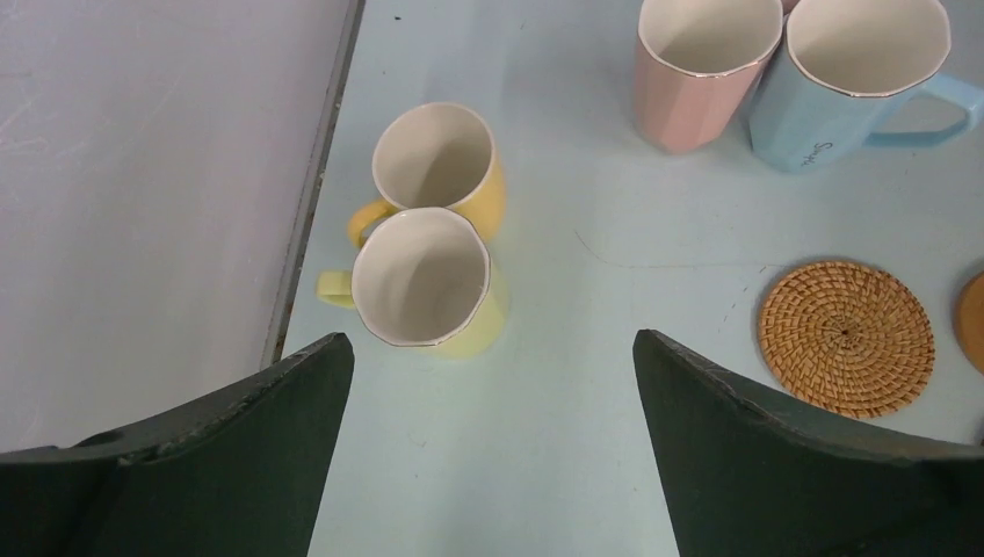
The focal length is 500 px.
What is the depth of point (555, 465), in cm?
34.8
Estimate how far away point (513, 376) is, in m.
0.370
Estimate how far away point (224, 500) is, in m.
0.081
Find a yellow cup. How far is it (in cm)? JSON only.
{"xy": [435, 156], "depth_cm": 35.4}
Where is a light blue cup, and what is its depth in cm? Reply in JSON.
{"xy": [862, 52], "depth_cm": 30.5}
